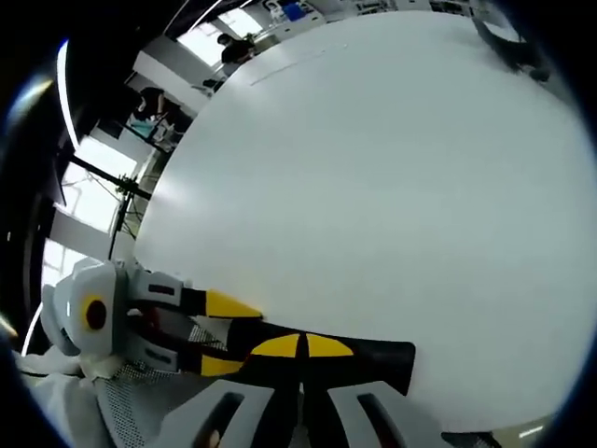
From where the picture was taken, the surface at x=268, y=227 is about 0.188 meters away.
Of the surface at x=370, y=92 and the surface at x=387, y=291, the camera is farther from the surface at x=370, y=92.
Seen from the camera, the surface at x=221, y=313 lies at a depth of 0.137 meters.
From the lens, the surface at x=429, y=188 is about 0.118 meters away.
The estimated depth of the surface at x=416, y=141 from the camera is 0.132 meters.
Judging by eye, the surface at x=196, y=99 is 2.623 meters from the camera.
